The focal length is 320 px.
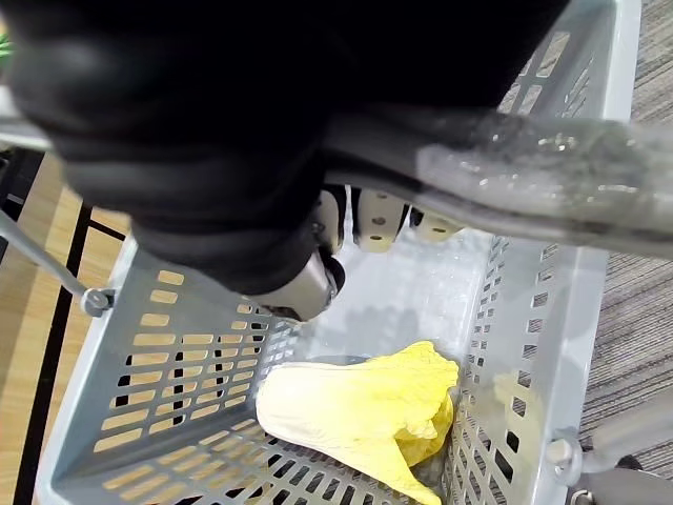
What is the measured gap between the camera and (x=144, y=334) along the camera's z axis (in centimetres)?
23.7

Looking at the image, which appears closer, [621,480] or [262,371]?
[621,480]

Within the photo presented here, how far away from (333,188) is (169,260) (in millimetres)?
45

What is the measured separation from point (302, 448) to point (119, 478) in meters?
0.15

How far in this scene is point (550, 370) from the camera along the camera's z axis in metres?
0.13

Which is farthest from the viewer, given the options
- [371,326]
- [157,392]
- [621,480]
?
[371,326]

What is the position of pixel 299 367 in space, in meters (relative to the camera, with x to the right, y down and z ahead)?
(-0.029, 0.100, 0.310)

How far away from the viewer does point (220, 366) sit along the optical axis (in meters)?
0.32

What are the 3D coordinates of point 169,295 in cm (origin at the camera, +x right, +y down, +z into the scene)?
(-12.5, 2.4, 25.0)

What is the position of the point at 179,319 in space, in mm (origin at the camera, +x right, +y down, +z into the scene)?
(-123, 45, 263)

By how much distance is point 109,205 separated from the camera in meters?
0.06

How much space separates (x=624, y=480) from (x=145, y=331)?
26.9 cm

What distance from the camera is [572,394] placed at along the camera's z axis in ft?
0.39

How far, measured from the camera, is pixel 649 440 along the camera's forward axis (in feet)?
0.27

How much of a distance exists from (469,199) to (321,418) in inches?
10.46

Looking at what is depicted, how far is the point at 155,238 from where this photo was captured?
0.197 ft

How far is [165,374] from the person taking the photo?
26.1 centimetres

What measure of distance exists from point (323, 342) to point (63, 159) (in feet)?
1.10

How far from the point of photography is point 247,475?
0.817 ft

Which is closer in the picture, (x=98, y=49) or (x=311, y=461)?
(x=98, y=49)

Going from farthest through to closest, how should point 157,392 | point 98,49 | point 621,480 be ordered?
1. point 157,392
2. point 621,480
3. point 98,49

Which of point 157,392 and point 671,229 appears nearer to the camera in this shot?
point 671,229

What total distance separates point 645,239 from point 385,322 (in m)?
0.31
